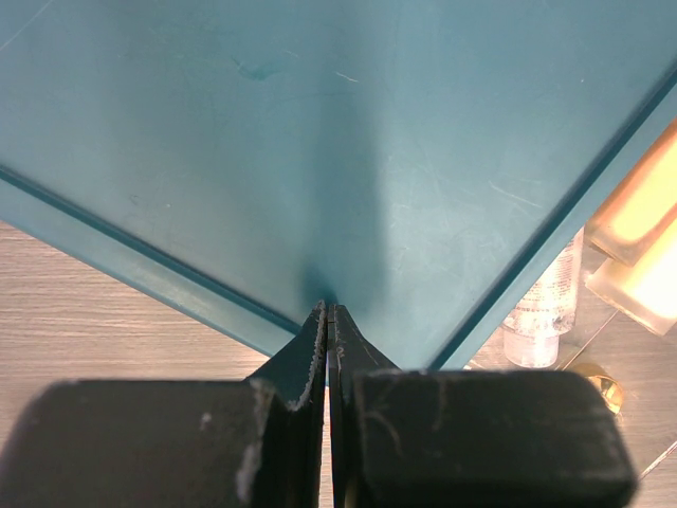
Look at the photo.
Q: Check whether point [277, 122] lies at a greater depth than point [31, 319].
A: No
Q: the depth at point [604, 383]? Give it in centimetres.
A: Approx. 31.3cm
Q: Estimate how far point [256, 50] lies from point [277, 122] in the physical scene. Give it in centimetres.
A: Approx. 2.2cm
Q: Point [202, 325] — depth? Give it in centimetres.
A: Approx. 32.7cm
Q: Is point [256, 50] further away from the camera than point [55, 368]?
A: No
Q: What's the camera depth reading for point [340, 68]? Give it in centimetres.
A: Approx. 12.8cm
